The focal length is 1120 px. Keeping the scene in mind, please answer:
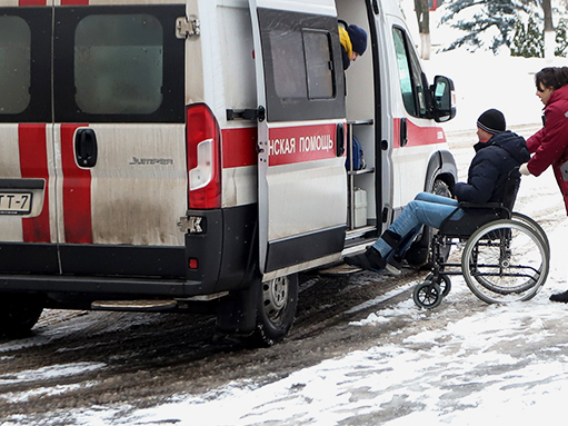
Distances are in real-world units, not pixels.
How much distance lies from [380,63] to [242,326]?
269cm

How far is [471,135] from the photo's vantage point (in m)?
23.4

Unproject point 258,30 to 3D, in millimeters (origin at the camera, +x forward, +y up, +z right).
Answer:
(6559, 1067, -149)

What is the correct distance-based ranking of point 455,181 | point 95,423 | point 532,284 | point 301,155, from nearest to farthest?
point 95,423 → point 301,155 → point 532,284 → point 455,181

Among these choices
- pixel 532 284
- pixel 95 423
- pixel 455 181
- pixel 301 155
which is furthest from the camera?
pixel 455 181

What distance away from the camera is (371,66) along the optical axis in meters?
8.59

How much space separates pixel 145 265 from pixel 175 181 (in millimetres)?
509

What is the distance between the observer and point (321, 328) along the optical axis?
25.2ft

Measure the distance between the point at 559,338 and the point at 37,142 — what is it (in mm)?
3453

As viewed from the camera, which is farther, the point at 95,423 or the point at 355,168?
the point at 355,168

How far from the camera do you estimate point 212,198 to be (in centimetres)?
626

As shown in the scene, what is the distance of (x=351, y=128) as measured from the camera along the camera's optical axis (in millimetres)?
8594

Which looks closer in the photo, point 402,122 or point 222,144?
point 222,144

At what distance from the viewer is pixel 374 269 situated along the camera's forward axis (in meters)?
8.24

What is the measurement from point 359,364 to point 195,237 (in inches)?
49.5

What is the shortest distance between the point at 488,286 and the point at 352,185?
4.17 ft

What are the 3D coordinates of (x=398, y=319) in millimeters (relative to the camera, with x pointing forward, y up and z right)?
(7890, -749, 804)

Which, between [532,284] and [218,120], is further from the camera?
[532,284]

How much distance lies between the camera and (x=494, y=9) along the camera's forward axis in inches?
1926

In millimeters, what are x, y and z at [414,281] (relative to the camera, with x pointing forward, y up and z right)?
(9333, -573, 1082)

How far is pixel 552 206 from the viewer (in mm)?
13286

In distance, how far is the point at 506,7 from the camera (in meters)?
48.9

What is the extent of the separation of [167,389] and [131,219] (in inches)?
38.2
